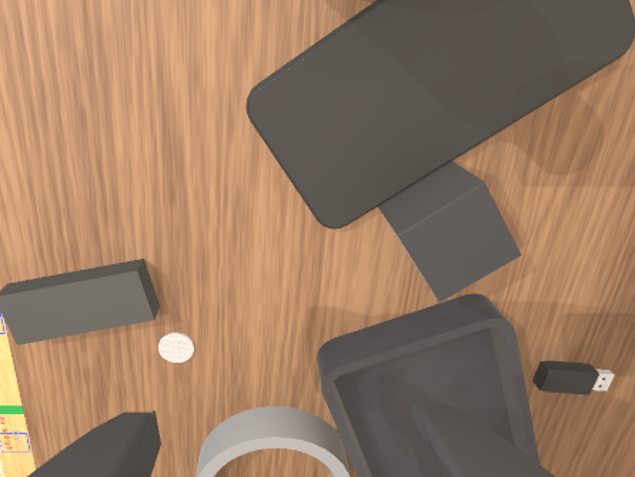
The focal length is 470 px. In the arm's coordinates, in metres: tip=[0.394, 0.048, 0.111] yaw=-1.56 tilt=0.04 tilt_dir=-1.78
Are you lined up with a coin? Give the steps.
Coin: pixel (176, 347)
Going straight down, the gripper lands at: (275, 240)
Error right in the image ~ -0.055 m
Error up in the image ~ -0.059 m
Image right, in the arm's axes = (cos(yaw), sin(yaw)) = (cos(-1.56), sin(-1.56)) = (0.011, -1.000)
Image up, in the arm's axes = (-sin(yaw), cos(yaw)) = (1.000, 0.011)
Move = error right * image right + error up * image up = -0.055 * (0.011, -1.000) + (-0.059) * (1.000, 0.011) = (-0.060, 0.054) m
New position = tip + move = (0.394, 0.048) + (-0.060, 0.054) = (0.334, 0.102) m
Distance to move = sqrt((-0.060)**2 + 0.054**2) = 0.081 m
Lined up (within 0.02 m)? 0.081 >= 0.02, so no
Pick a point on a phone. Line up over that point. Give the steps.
Phone: pixel (423, 90)
Going straight down, the gripper lands at: (275, 240)
Error right in the image ~ 0.065 m
Error up in the image ~ 0.069 m
Image right, in the arm's axes = (cos(yaw), sin(yaw)) = (cos(-1.56), sin(-1.56)) = (0.011, -1.000)
Image up, in the arm's axes = (-sin(yaw), cos(yaw)) = (1.000, 0.011)
Move = error right * image right + error up * image up = 0.065 * (0.011, -1.000) + 0.069 * (1.000, 0.011) = (0.070, -0.064) m
New position = tip + move = (0.394, 0.048) + (0.070, -0.064) = (0.464, -0.016) m
Distance to move = sqrt(0.070**2 + (-0.064)**2) = 0.095 m
Lined up to begin with (within 0.02 m)? 0.095 >= 0.02, so no
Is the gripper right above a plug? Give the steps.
Plug: pixel (571, 377)
Going straight down, the gripper lands at: (275, 240)
Error right in the image ~ 0.165 m
Error up in the image ~ -0.087 m
Image right, in the arm's axes = (cos(yaw), sin(yaw)) = (cos(-1.56), sin(-1.56)) = (0.011, -1.000)
Image up, in the arm's axes = (-sin(yaw), cos(yaw)) = (1.000, 0.011)
Move = error right * image right + error up * image up = 0.165 * (0.011, -1.000) + (-0.087) * (1.000, 0.011) = (-0.085, -0.166) m
New position = tip + move = (0.394, 0.048) + (-0.085, -0.166) = (0.309, -0.118) m
Distance to move = sqrt((-0.085)**2 + (-0.166)**2) = 0.186 m
Lined up (within 0.02 m)? 0.186 >= 0.02, so no
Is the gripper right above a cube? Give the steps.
Cube: pixel (451, 229)
Going straight down, the gripper lands at: (275, 240)
Error right in the image ~ 0.072 m
Error up in the image ~ 0.018 m
Image right, in the arm's axes = (cos(yaw), sin(yaw)) = (cos(-1.56), sin(-1.56)) = (0.011, -1.000)
Image up, in the arm's axes = (-sin(yaw), cos(yaw)) = (1.000, 0.011)
Move = error right * image right + error up * image up = 0.072 * (0.011, -1.000) + 0.018 * (1.000, 0.011) = (0.019, -0.072) m
New position = tip + move = (0.394, 0.048) + (0.019, -0.072) = (0.413, -0.024) m
Distance to move = sqrt(0.019**2 + (-0.072)**2) = 0.074 m
Lined up (within 0.02 m)? 0.074 >= 0.02, so no
